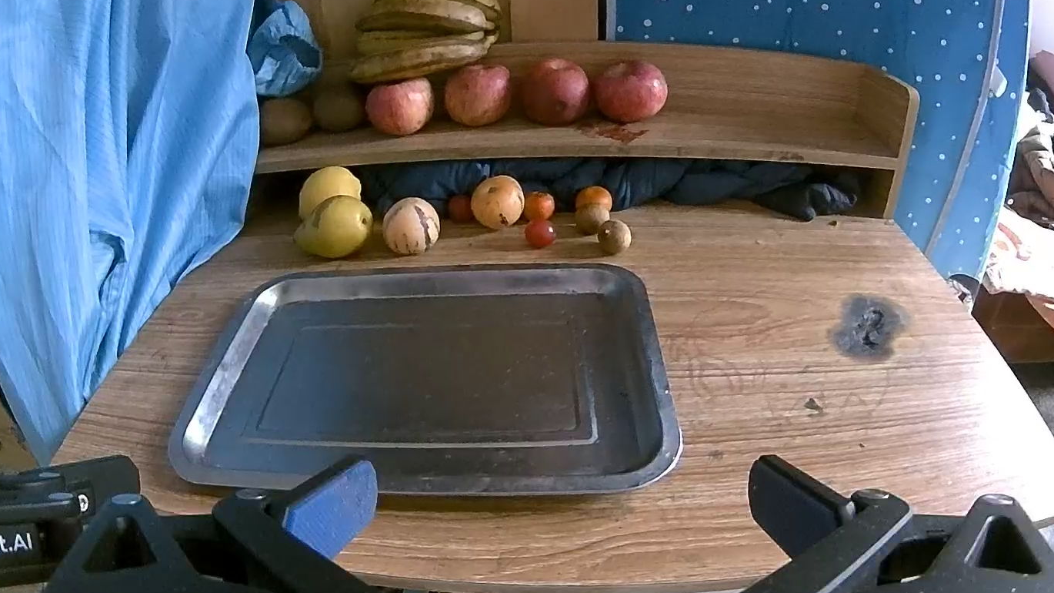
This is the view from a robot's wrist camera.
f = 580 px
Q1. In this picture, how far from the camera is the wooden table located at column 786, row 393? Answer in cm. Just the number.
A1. 33.8

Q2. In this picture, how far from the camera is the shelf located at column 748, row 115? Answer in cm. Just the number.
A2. 54.0

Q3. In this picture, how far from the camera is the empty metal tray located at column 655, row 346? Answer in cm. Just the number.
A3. 35.4

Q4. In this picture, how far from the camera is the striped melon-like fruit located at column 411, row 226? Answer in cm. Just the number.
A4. 44.6

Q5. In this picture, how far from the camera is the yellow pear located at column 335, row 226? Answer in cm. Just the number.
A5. 43.9

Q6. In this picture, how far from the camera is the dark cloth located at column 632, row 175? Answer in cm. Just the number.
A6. 50.5

